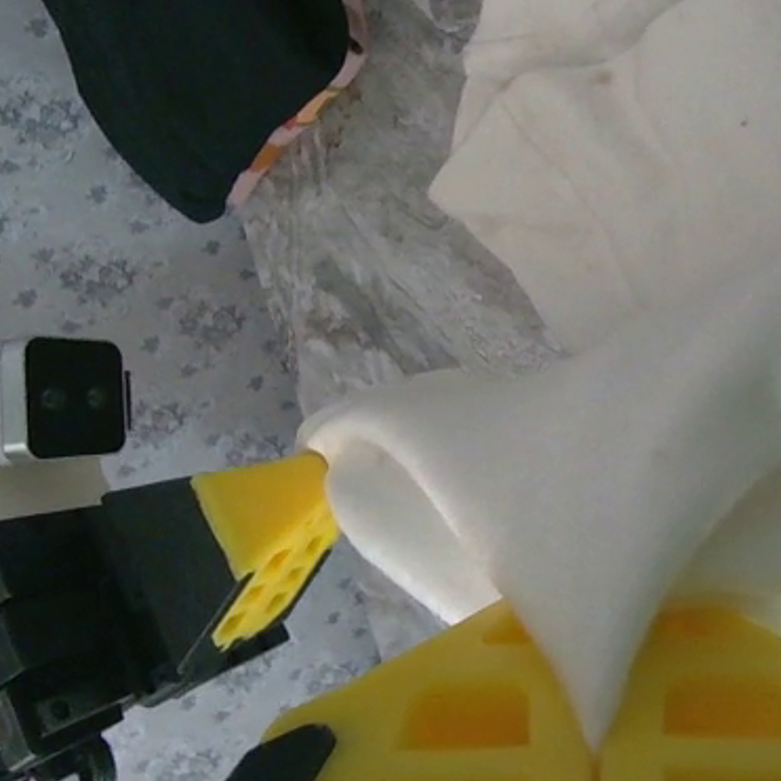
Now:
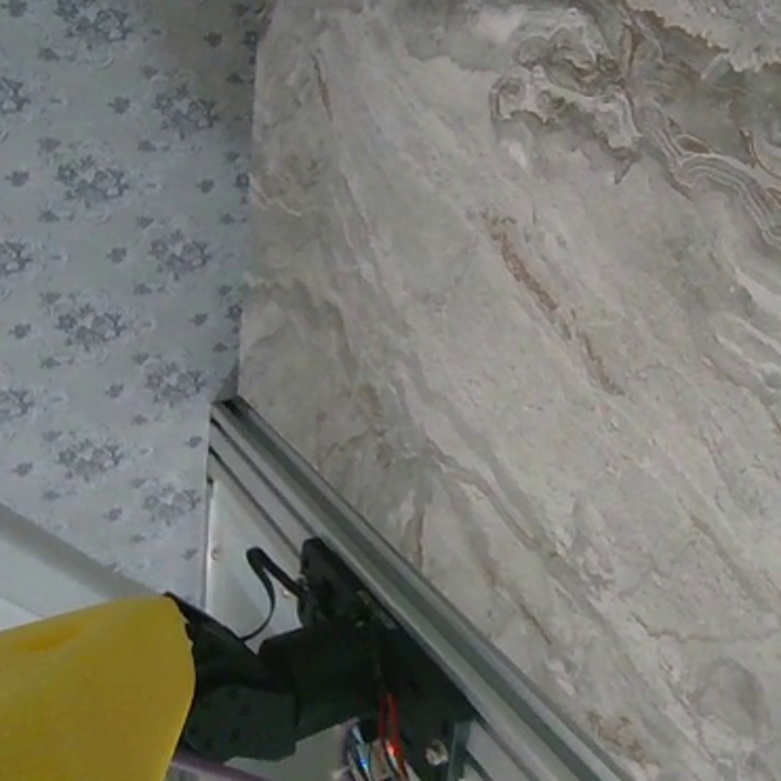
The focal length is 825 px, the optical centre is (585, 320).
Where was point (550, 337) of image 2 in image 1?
hidden
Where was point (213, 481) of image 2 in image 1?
hidden
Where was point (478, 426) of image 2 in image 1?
hidden
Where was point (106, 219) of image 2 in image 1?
hidden
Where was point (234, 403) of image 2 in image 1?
hidden
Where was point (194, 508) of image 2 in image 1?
hidden
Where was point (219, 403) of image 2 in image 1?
hidden
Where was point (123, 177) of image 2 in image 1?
hidden
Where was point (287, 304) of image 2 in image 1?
[403, 618]
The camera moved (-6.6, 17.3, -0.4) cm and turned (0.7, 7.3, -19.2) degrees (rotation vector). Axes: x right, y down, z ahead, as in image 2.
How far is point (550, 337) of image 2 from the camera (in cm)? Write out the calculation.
In image 1: hidden, so can't triangulate
Depth by eye ≈ 38.1 cm
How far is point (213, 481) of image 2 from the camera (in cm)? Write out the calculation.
In image 1: hidden, so can't triangulate
Depth by eye ≈ 73.9 cm
